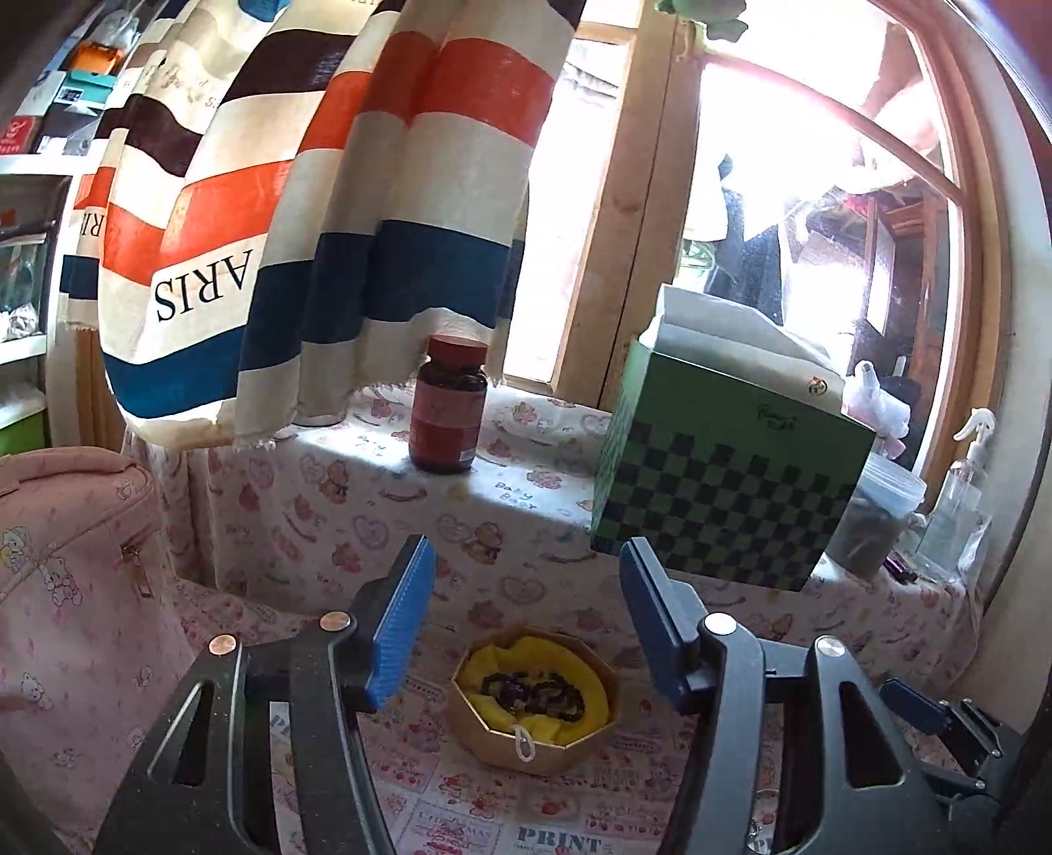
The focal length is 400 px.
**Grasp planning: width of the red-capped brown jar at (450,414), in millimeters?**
Maybe 55 mm.

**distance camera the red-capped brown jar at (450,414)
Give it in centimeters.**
I'd say 29.5 cm.

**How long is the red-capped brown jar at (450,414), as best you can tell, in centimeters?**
My estimate is 10.4 cm.

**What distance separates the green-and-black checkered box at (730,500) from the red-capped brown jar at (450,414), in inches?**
About 8.0 in, straight-line.

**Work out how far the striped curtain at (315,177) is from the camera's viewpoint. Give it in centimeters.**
Somewhere near 18.6 cm.

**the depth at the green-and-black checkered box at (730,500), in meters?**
The depth is 0.227 m.

